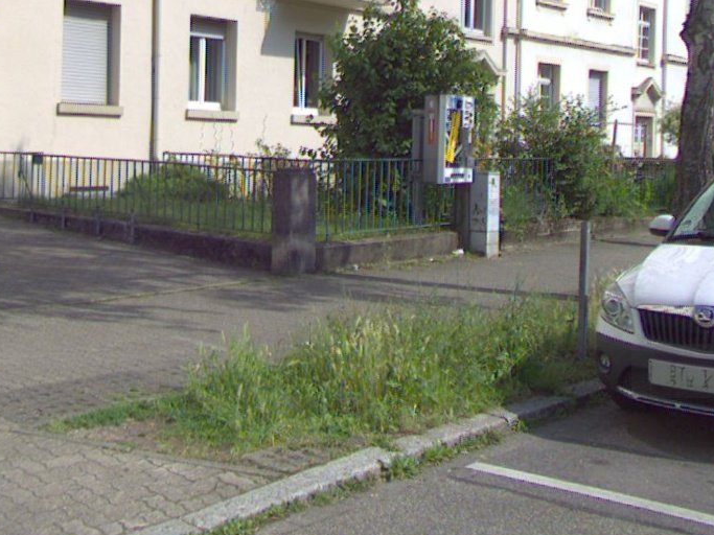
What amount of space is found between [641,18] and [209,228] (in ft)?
77.4

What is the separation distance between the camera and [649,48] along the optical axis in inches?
1325

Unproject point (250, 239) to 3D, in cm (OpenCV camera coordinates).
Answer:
(-116, -28, 1132)

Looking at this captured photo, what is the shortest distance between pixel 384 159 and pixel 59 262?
17.9ft

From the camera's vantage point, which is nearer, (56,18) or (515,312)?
(515,312)

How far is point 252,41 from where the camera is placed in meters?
18.7

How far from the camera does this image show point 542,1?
27.3m

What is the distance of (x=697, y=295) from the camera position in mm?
5972

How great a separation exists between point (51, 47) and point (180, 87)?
2819 millimetres

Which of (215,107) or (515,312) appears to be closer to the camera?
(515,312)

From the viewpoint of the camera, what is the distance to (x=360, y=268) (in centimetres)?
1157

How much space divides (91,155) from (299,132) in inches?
203

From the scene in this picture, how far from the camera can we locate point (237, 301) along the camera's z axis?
9209 mm

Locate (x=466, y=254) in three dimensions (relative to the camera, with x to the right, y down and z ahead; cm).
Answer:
(129, -18, 1334)

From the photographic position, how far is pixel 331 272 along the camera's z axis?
1115 cm

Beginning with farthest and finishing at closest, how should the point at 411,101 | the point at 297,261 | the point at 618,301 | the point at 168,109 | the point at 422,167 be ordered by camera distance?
the point at 168,109 → the point at 411,101 → the point at 422,167 → the point at 297,261 → the point at 618,301

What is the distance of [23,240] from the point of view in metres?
11.8

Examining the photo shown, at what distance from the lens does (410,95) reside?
14.3m

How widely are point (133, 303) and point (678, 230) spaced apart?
13.8ft

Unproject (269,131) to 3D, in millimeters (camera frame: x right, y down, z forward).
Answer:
(-1621, -2421, 19336)

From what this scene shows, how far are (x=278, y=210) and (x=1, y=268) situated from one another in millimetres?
2906

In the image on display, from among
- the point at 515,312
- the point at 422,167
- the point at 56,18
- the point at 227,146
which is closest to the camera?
the point at 515,312

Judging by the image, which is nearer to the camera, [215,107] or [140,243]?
[140,243]
